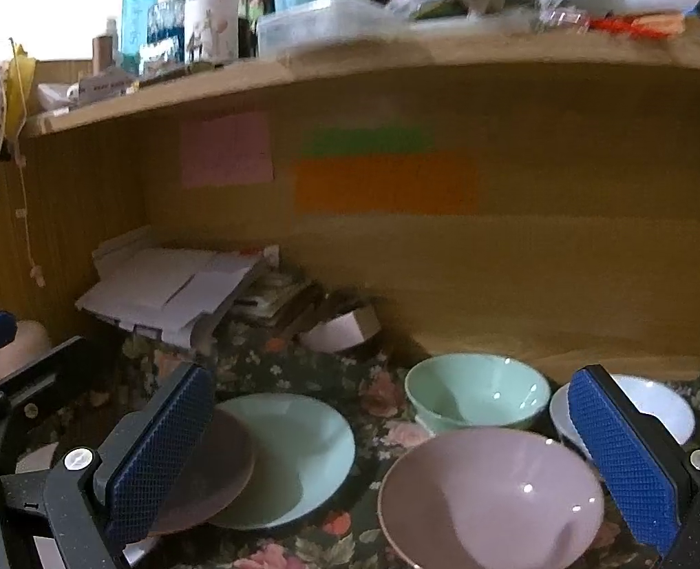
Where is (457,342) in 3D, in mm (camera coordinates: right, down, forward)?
(125, 69, 487)

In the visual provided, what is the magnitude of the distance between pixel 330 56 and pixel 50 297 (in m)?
0.448

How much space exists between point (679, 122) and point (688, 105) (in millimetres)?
21

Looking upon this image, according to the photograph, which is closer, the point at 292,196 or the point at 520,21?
the point at 520,21

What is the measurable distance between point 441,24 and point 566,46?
6.4 cm

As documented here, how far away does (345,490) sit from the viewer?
349 mm

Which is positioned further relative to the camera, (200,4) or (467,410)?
(467,410)

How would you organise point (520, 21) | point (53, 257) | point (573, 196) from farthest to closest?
1. point (53, 257)
2. point (573, 196)
3. point (520, 21)

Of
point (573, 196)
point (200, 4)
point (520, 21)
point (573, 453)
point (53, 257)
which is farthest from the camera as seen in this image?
point (53, 257)

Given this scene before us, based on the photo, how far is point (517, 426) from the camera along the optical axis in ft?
1.119

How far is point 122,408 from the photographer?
1.512 ft

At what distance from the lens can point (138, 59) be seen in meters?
0.375

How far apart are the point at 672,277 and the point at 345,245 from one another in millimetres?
376

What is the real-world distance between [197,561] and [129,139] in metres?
0.537

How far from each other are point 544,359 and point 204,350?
380mm

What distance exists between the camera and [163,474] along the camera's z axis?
0.081 m

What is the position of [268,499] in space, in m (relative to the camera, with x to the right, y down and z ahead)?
(-0.076, 0.191, 0.341)

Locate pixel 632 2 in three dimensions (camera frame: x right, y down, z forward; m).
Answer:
(0.168, -0.168, 0.171)

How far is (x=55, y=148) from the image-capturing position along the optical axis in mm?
416

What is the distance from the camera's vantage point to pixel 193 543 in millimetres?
287

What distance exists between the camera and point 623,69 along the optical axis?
17.6cm

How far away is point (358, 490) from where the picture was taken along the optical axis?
0.348 m
